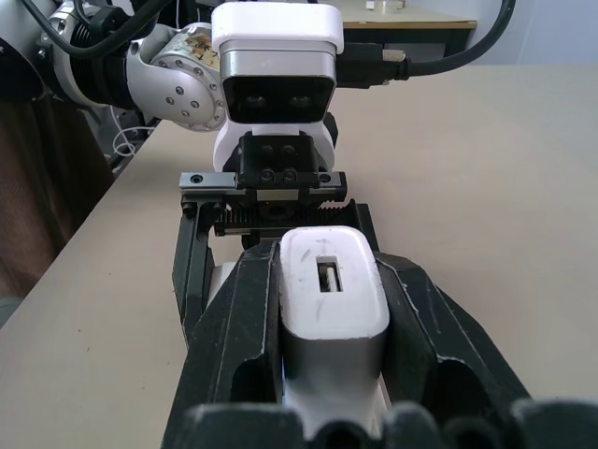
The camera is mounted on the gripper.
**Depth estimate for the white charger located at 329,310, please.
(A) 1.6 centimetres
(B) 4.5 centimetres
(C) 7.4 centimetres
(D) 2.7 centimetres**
(C)

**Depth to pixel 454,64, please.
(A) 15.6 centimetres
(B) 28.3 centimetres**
(A)

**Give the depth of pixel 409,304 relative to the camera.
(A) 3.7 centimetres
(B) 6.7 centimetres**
(B)

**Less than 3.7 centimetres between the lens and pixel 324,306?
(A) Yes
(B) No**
(B)

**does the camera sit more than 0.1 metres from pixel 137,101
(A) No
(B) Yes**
(B)

